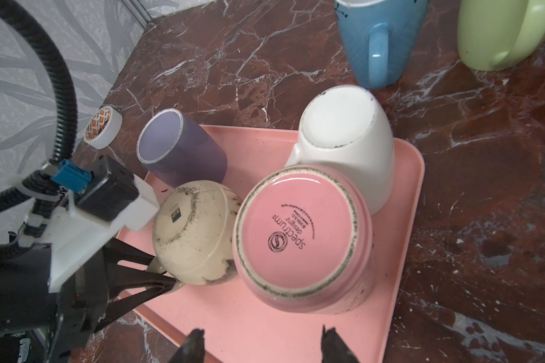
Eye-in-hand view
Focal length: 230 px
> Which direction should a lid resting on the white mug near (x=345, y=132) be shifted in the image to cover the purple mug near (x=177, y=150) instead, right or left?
left
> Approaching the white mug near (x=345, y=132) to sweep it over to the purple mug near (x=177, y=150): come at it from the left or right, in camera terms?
right
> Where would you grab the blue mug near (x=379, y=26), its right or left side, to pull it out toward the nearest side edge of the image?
right
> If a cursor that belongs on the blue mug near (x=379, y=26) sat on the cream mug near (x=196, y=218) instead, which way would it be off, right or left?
left
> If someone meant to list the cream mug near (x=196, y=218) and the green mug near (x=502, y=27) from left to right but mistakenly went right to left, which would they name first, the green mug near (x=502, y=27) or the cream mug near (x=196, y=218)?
the green mug
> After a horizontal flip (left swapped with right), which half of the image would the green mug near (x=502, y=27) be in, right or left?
left
